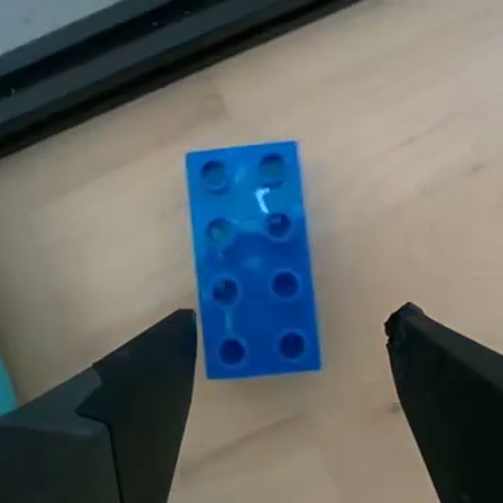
Operator: the blue two-by-four studded plastic brick at pixel (245, 193) how wide
Use a full sentence.
Robot: From the image, the width of the blue two-by-four studded plastic brick at pixel (245, 193) is estimated at 3.2 centimetres.
Operator: What size is the blue two-by-four studded plastic brick at pixel (245, 193) along its longest edge? Use a full sentence.
Robot: The actual length of the blue two-by-four studded plastic brick at pixel (245, 193) is close to 6.4 centimetres.
Operator: Range to the blue two-by-four studded plastic brick at pixel (245, 193)? Use a full sentence.
Robot: From where the picture was taken, the blue two-by-four studded plastic brick at pixel (245, 193) is about 12.7 centimetres away.
